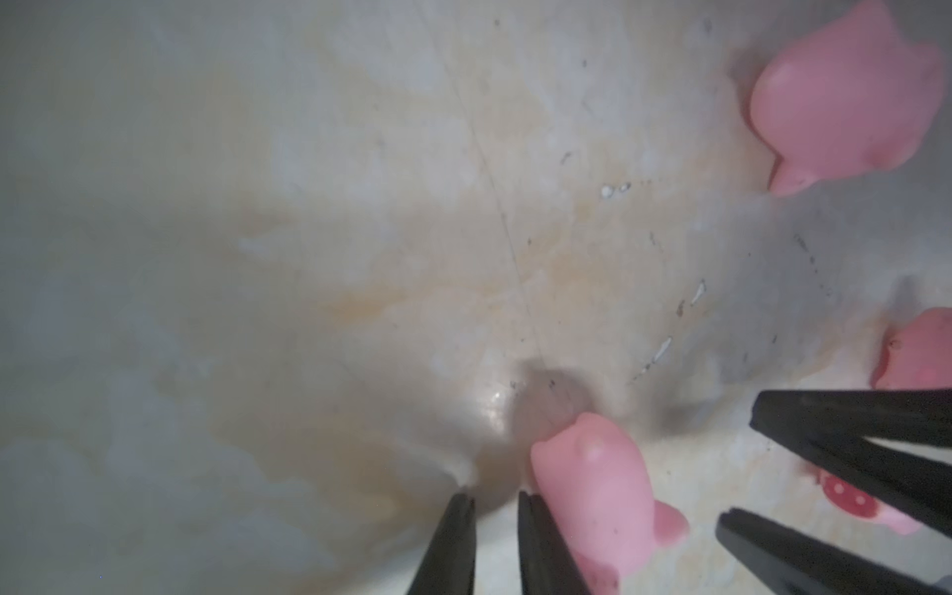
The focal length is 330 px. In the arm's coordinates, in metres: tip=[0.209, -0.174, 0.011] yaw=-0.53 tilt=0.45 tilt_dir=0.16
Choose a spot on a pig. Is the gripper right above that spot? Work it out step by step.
Pig: pixel (593, 490)
Spot straight below the gripper: (484, 497)
Offset right in the image ≈ 0.021 m
Offset up in the image ≈ 0.011 m
Image right, in the arm's axes = (cos(yaw), sin(yaw)) = (cos(-0.53), sin(-0.53)) = (0.863, -0.506)
Image up, in the arm's axes = (-sin(yaw), cos(yaw)) = (0.506, 0.863)
Move = offset right * image right + offset up * image up = 0.021 * (0.863, -0.506) + 0.011 * (0.506, 0.863) = (0.024, -0.001) m
Target = tip + move = (0.209, -0.174) + (0.024, -0.001) = (0.233, -0.175) m
Length of the move = sqrt(0.024^2 + (-0.001)^2) = 0.024 m
Lined up (within 0.02 m)? 0.024 >= 0.02, so no
